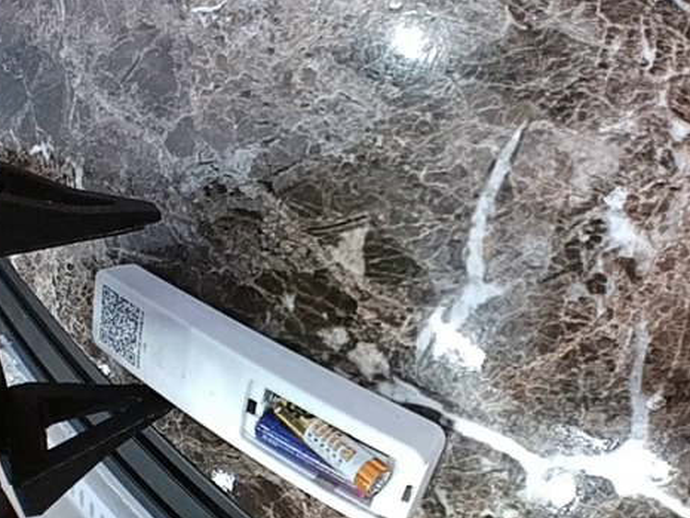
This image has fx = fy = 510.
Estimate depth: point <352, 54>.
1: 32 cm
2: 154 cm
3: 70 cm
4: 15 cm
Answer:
4
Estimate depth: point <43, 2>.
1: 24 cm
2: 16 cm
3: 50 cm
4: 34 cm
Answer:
1
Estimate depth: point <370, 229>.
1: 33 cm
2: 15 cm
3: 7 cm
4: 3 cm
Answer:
2
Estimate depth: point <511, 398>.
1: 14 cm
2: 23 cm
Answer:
1
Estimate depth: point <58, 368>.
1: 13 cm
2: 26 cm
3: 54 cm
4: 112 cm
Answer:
2
